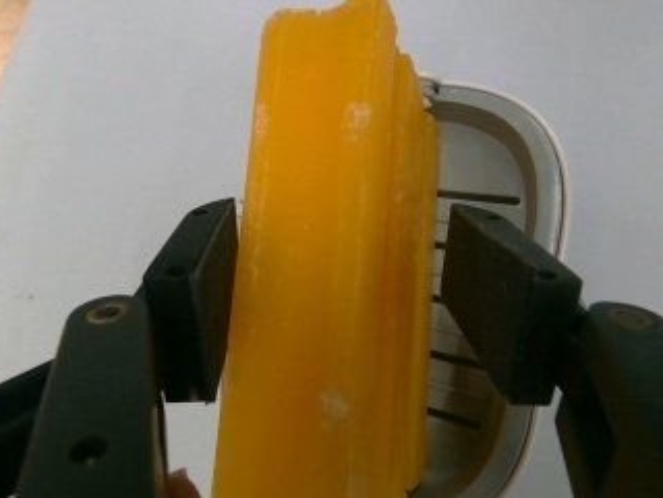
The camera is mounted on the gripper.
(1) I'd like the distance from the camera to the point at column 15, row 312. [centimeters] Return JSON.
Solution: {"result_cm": 18.8}
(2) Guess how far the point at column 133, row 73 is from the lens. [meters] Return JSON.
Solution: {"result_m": 0.201}
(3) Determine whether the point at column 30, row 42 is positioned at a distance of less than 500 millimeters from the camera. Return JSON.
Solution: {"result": true}
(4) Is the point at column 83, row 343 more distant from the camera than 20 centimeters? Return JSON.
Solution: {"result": false}
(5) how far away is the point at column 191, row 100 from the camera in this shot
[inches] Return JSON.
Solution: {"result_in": 7.8}
